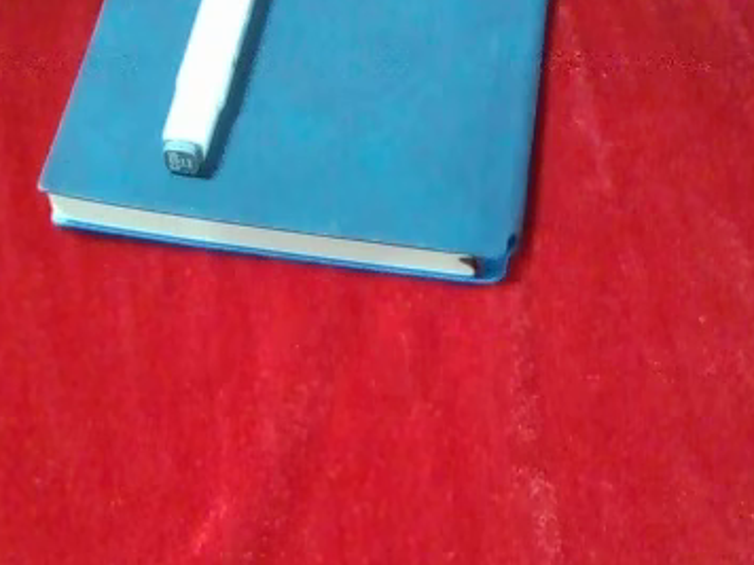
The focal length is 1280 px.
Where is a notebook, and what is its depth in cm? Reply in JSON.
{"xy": [375, 144], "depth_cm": 43.2}
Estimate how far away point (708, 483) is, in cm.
38.3
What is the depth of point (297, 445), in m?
0.391
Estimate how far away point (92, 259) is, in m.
0.429
